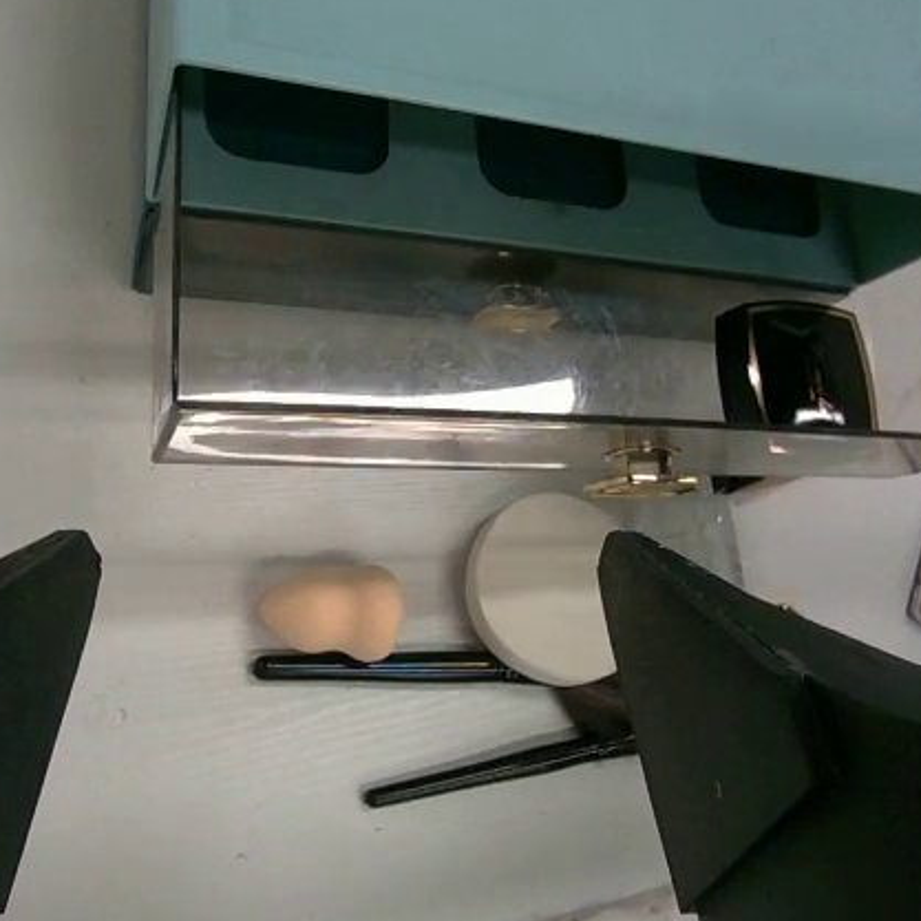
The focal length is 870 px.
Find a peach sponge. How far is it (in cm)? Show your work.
Location: (327, 606)
Opposite edges: (261, 597), (403, 618)
Apparent size = sqrt((403 - 261)**2 + (618 - 597)**2) = 144 px
Actual size ~ 5.8 cm
Depth = focal length * actual size / apparent size = 870 * 5.8 / 144 = 35.0 cm
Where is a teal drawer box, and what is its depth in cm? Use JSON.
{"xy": [566, 27], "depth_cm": 28.0}
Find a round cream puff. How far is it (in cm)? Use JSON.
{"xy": [548, 617], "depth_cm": 38.7}
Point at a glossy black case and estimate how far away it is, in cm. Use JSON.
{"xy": [791, 367], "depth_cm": 34.8}
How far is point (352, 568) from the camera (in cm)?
35.9
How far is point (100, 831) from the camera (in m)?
0.326
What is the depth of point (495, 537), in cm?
39.1
